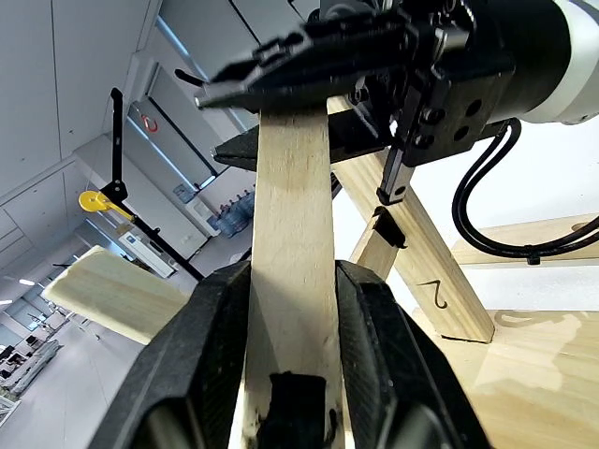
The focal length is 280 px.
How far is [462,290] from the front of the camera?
0.210 m

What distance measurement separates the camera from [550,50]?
0.351ft

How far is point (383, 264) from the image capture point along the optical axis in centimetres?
19.3

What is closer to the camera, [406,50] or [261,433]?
[261,433]

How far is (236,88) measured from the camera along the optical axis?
0.106 metres

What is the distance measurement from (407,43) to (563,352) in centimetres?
19.9

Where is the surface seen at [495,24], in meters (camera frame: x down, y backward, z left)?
(-0.080, -0.102, -0.071)

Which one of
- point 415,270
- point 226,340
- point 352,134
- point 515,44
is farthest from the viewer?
point 415,270

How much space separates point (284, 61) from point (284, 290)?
0.269 feet

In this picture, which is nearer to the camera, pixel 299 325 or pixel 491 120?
pixel 299 325

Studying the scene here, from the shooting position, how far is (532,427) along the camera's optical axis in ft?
0.513

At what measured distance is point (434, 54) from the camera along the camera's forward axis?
0.100 m

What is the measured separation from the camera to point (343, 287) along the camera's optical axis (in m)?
0.080

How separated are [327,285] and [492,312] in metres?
0.207

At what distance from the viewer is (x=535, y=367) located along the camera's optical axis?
0.583 ft

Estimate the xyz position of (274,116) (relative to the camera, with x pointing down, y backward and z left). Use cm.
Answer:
(-5.1, -11.2, 1.0)

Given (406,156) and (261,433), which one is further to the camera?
(406,156)

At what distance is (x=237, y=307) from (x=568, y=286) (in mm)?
274

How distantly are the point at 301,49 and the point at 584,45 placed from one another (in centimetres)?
11.1

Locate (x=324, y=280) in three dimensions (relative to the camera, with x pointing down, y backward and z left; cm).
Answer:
(1.1, -8.6, -0.8)

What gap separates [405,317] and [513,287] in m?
0.249

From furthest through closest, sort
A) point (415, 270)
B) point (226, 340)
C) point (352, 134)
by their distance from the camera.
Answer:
point (415, 270)
point (352, 134)
point (226, 340)

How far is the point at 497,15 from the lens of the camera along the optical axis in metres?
0.102
